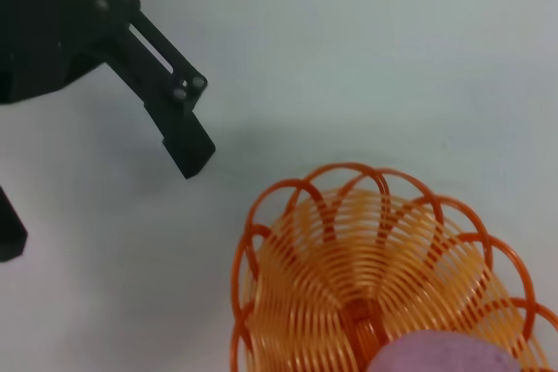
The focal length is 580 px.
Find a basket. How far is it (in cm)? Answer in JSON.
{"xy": [360, 267], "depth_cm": 26.6}
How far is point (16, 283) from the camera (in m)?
0.261
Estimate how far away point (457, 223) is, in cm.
26.7
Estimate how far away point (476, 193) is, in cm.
31.3
